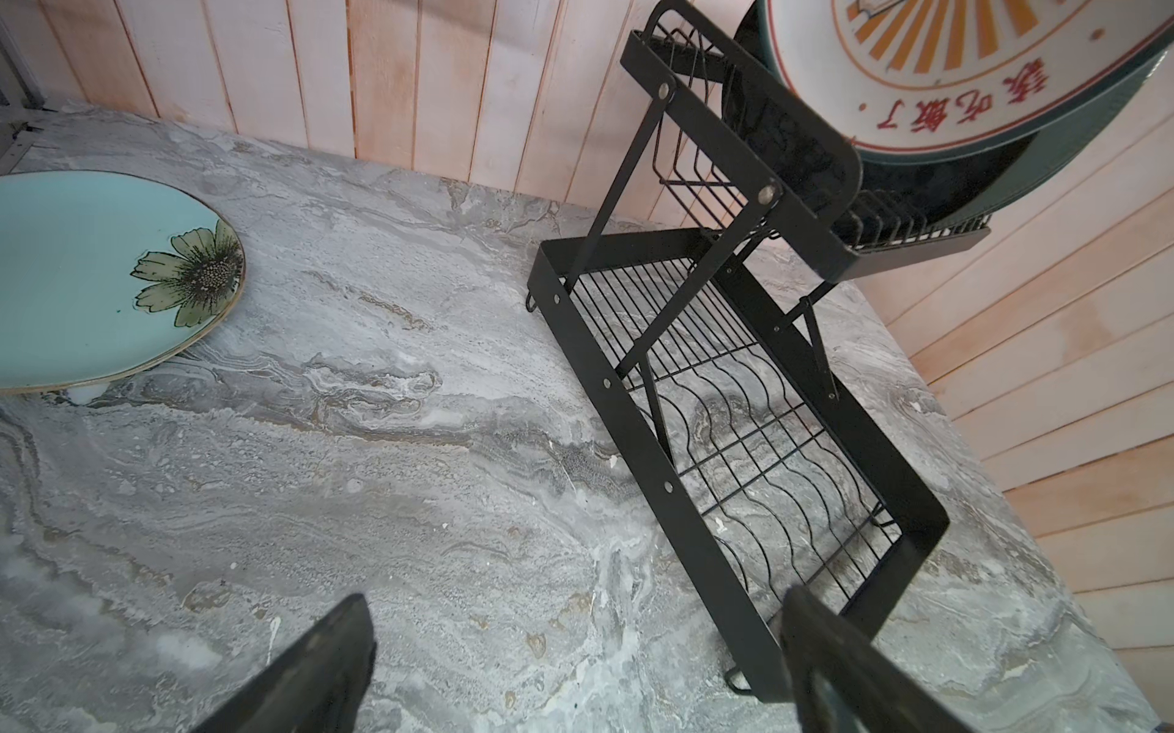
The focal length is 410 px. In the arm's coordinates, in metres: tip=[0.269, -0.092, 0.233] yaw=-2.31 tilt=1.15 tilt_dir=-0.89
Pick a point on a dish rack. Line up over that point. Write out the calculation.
Dish rack: at (784, 495)
Going straight down, the gripper lands at: (457, 682)
Gap right in the picture ~ 0.320 m
Gap up in the picture ~ 0.158 m
Picture right, in the arm's axes = (cos(yaw), sin(yaw)) = (cos(-2.31), sin(-2.31)) = (-0.674, -0.739)
Picture up, in the arm's axes = (-sin(yaw), cos(yaw)) = (0.739, -0.674)
Move = gap right * picture right + gap up * picture up = 0.320 * (-0.674, -0.739) + 0.158 * (0.739, -0.674) = (-0.099, -0.343) m
Goal = tip + move = (0.269, -0.092) + (-0.099, -0.343) = (0.170, -0.435) m
Distance to move = sqrt((-0.099)**2 + (-0.343)**2) = 0.357 m
Lined up to begin with (within 0.02 m)? 0.357 >= 0.02, so no
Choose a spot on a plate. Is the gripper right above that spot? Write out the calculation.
Plate: at (120, 258)
Going straight down, the gripper lands at: (457, 682)
Gap right in the picture ~ -0.302 m
Gap up in the picture ~ 0.253 m
Picture right, in the arm's axes = (cos(yaw), sin(yaw)) = (cos(-2.31), sin(-2.31)) = (-0.674, -0.739)
Picture up, in the arm's axes = (-sin(yaw), cos(yaw)) = (0.739, -0.674)
Move = gap right * picture right + gap up * picture up = -0.302 * (-0.674, -0.739) + 0.253 * (0.739, -0.674) = (0.391, 0.053) m
Goal = tip + move = (0.269, -0.092) + (0.391, 0.053) = (0.660, -0.039) m
Distance to move = sqrt(0.391**2 + 0.053**2) = 0.395 m
Lined up (within 0.02 m)? 0.395 >= 0.02, so no
